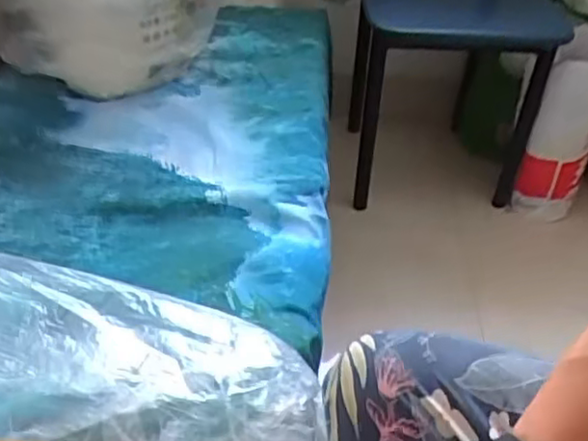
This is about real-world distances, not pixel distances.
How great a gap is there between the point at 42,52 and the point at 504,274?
0.999 metres

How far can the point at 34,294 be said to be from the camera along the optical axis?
66.1cm

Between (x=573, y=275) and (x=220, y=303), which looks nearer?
(x=220, y=303)

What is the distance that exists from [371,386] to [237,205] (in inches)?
14.24

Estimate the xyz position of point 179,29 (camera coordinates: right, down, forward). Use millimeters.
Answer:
(-171, -285, 1045)

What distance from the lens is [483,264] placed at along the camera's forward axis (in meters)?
1.466

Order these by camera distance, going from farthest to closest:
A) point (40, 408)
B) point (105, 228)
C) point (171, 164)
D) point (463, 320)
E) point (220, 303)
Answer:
point (463, 320), point (171, 164), point (105, 228), point (220, 303), point (40, 408)

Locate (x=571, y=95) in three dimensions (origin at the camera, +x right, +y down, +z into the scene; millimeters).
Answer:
(562, -252, 1385)

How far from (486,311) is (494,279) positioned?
0.073 metres

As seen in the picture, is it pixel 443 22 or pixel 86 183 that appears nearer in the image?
pixel 86 183

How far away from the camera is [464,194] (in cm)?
159.2

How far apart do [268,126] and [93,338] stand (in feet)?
1.507

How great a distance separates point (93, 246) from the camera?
0.772 metres

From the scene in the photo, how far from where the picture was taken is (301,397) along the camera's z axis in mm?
597

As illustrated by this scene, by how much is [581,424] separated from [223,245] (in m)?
0.505

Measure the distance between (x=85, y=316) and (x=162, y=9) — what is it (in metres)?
0.511

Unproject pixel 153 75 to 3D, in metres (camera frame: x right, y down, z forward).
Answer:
(-0.202, -0.208, 1.002)

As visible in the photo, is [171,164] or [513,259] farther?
[513,259]

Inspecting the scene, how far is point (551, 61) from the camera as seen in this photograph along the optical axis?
1339 mm

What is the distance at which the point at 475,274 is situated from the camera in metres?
1.506

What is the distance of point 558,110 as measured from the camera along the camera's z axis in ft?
4.599

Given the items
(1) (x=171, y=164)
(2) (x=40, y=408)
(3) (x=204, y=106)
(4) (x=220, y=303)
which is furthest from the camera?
(3) (x=204, y=106)

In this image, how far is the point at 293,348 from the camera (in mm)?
652
